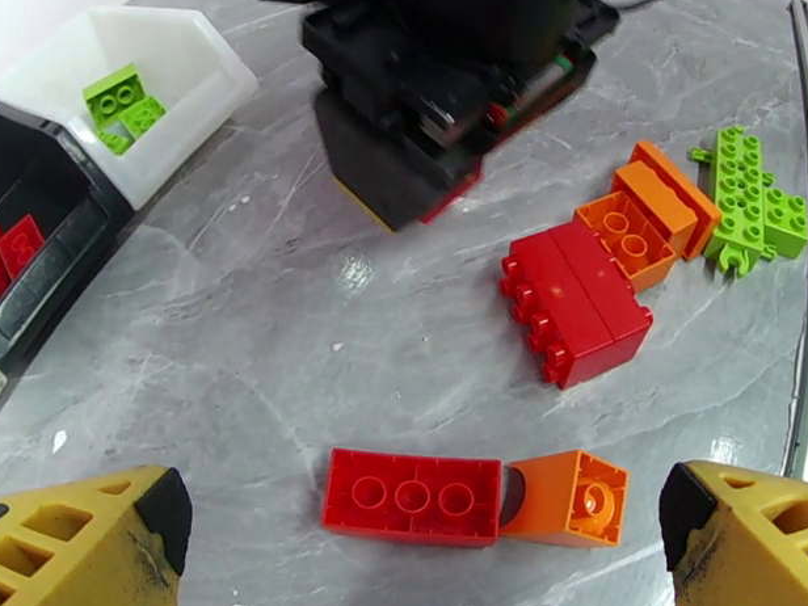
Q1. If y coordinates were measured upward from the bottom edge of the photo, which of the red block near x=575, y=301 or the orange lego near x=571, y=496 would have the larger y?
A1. the red block

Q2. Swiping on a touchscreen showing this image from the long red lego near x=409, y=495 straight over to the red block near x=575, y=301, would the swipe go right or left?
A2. right

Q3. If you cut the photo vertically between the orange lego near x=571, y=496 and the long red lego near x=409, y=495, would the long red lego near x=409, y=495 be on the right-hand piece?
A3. no

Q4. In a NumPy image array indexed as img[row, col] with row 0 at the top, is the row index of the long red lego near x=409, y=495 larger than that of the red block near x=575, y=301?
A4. yes

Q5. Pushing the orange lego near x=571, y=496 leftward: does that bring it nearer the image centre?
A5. yes

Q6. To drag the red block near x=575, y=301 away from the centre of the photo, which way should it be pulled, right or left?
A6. right

